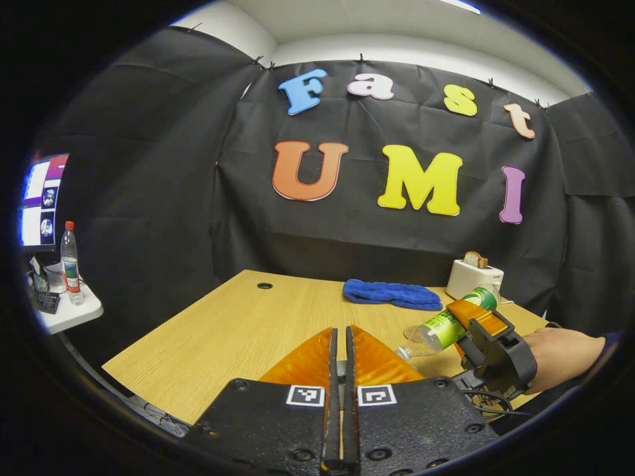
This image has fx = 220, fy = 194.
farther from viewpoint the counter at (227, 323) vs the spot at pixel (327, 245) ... The spot at pixel (327, 245).
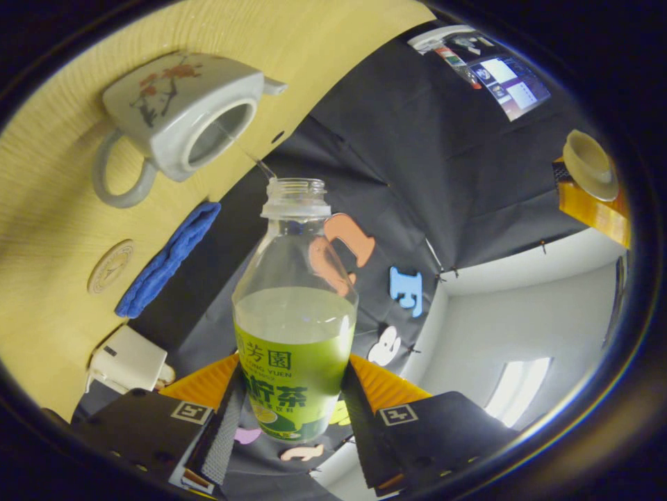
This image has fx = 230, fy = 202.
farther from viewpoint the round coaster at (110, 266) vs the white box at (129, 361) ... The white box.
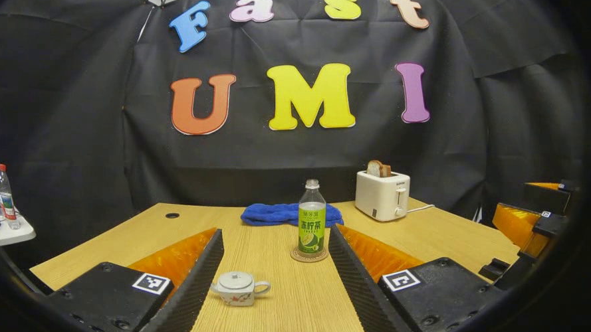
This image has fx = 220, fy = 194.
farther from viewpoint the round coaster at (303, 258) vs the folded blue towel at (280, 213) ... The folded blue towel.
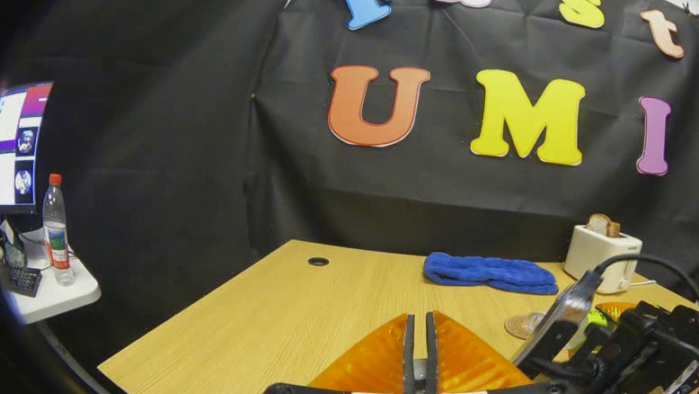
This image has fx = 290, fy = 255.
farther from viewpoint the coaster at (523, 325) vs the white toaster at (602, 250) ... The white toaster.
